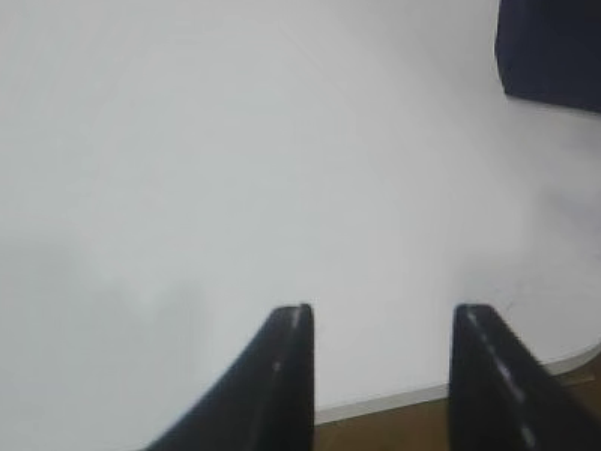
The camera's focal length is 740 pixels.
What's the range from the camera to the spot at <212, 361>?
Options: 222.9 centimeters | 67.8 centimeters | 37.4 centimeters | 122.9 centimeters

37.4 centimeters

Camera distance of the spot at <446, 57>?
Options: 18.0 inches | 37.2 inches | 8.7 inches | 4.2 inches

18.0 inches

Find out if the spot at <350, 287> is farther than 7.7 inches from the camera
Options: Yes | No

Yes

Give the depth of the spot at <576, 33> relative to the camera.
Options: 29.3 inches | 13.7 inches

13.7 inches

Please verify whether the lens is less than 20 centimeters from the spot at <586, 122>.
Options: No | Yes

No

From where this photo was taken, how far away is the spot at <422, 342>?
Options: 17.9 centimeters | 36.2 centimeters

36.2 centimeters

